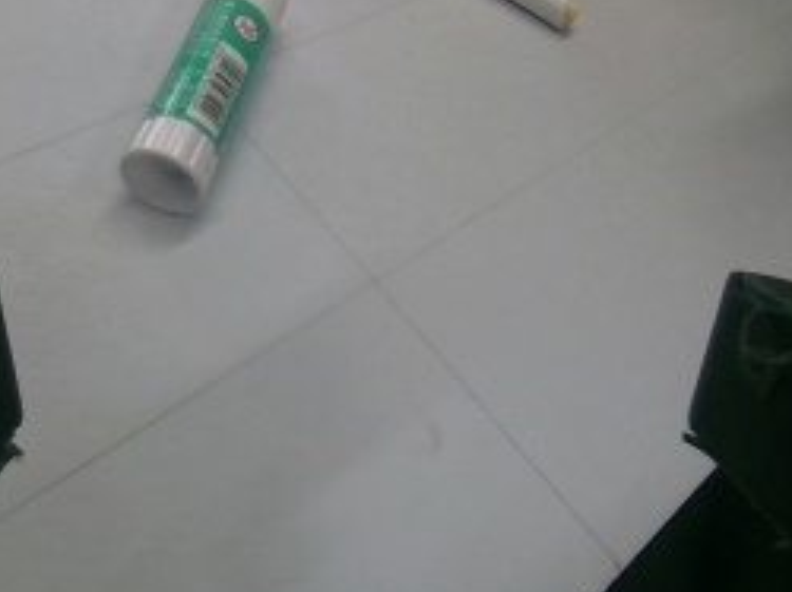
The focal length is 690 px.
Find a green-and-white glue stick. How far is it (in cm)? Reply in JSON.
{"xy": [207, 83], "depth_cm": 20.0}
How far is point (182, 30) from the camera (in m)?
0.241
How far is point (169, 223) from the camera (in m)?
0.205
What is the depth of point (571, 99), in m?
0.269
